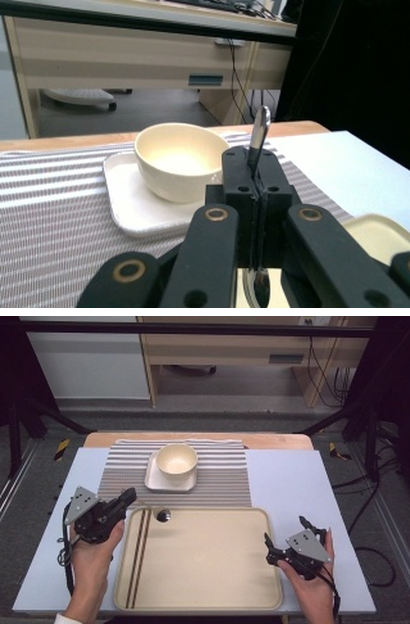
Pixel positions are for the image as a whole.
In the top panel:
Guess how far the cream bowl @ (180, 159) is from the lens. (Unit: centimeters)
40.0 cm

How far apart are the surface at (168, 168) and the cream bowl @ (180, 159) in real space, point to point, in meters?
0.021 m

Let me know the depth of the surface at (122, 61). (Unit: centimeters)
136.1 cm

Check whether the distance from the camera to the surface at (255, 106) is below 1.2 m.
No

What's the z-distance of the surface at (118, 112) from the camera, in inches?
74.3 in

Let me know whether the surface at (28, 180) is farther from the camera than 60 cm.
No

